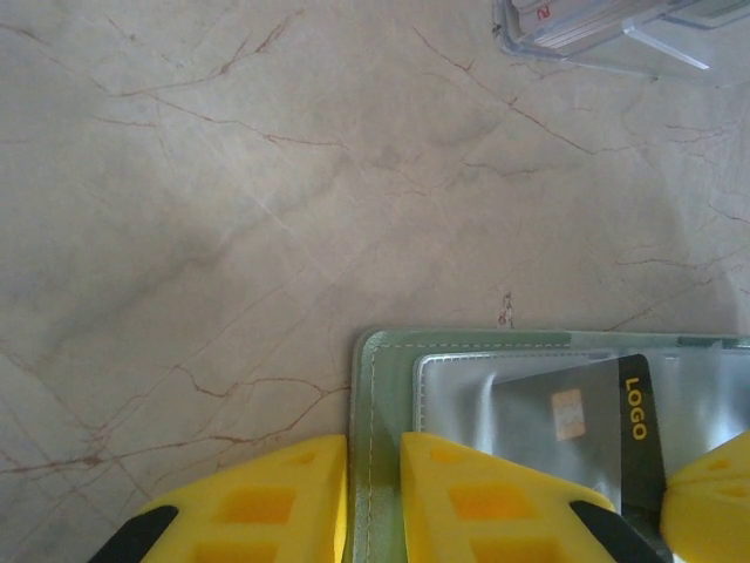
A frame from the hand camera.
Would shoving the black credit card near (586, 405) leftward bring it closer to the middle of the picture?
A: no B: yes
B: yes
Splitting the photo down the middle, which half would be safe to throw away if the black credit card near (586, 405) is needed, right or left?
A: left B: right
A: left
